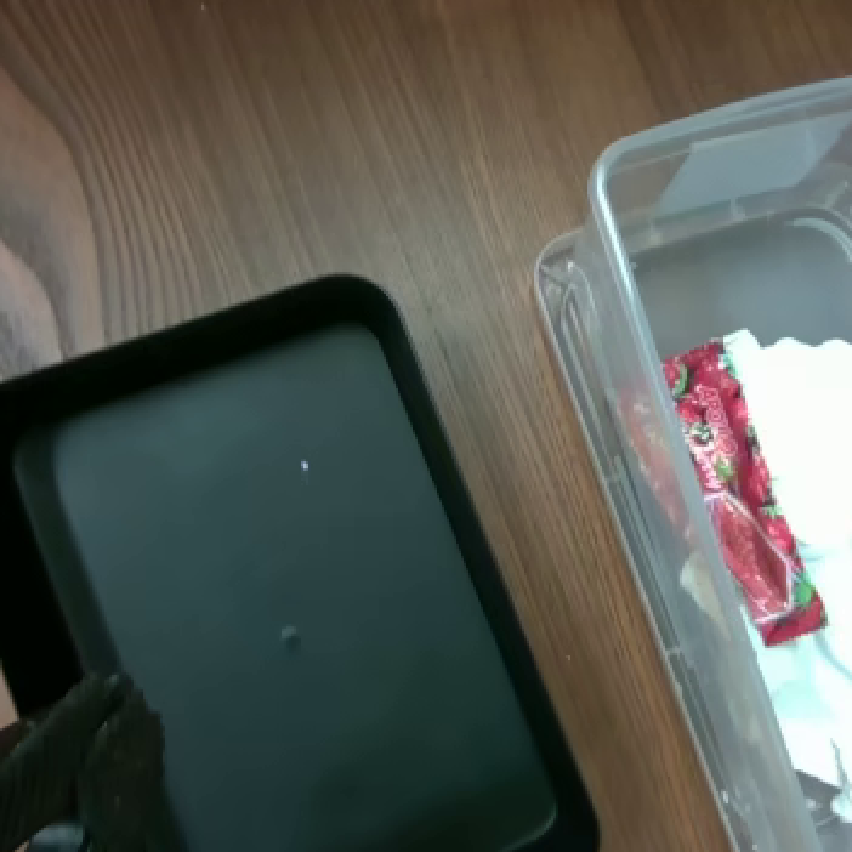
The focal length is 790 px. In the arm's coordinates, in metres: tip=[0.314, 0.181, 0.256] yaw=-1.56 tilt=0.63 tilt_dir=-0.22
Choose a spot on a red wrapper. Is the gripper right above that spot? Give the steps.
Red wrapper: at (758, 544)
Spot straight below the gripper: (431, 600)
Error right in the picture ≈ 0.139 m
Error up in the picture ≈ 0.026 m
Picture right, in the arm's axes = (cos(yaw), sin(yaw)) = (cos(-1.56), sin(-1.56)) = (0.011, -1.000)
Picture up, in the arm's axes = (-sin(yaw), cos(yaw)) = (1.000, 0.011)
Move = error right × picture right + error up × picture up = 0.139 × (0.011, -1.000) + 0.026 × (1.000, 0.011) = (0.028, -0.139) m
Goal = tip + move = (0.314, 0.181) + (0.028, -0.139) = (0.342, 0.042) m
Length of the move = √(0.028² + (-0.139)²) = 0.142 m
Lined up (within 0.02 m)? 0.142 ≥ 0.02, so no
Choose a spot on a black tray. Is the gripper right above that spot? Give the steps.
Black tray: at (212, 510)
Spot straight below the gripper: (431, 600)
Error right in the picture ≈ -0.098 m
Error up in the picture ≈ 0.038 m
Picture right, in the arm's axes = (cos(yaw), sin(yaw)) = (cos(-1.56), sin(-1.56)) = (0.011, -1.000)
Picture up, in the arm's axes = (-sin(yaw), cos(yaw)) = (1.000, 0.011)
Move = error right × picture right + error up × picture up = -0.098 × (0.011, -1.000) + 0.038 × (1.000, 0.011) = (0.037, 0.098) m
Goal = tip + move = (0.314, 0.181) + (0.037, 0.098) = (0.351, 0.279) m
Length of the move = √(0.037² + 0.098²) = 0.105 m
Lined up (within 0.02 m)? 0.105 ≥ 0.02, so no
